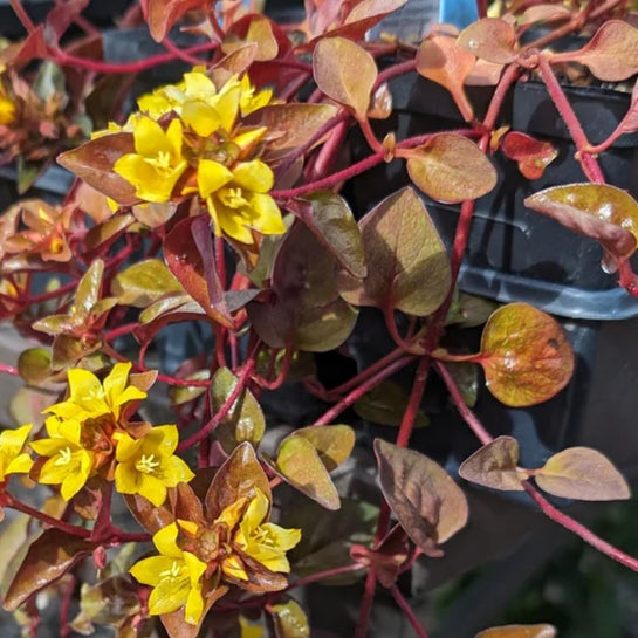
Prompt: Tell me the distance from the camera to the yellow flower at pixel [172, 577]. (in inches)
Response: 10.2

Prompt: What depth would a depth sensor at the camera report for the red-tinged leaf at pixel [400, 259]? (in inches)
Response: 11.4

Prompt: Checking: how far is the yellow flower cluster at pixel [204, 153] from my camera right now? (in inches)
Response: 9.6

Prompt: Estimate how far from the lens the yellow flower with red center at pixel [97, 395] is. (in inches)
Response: 10.3

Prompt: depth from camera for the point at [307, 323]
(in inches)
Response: 11.7

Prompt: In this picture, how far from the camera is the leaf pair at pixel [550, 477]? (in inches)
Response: 11.2

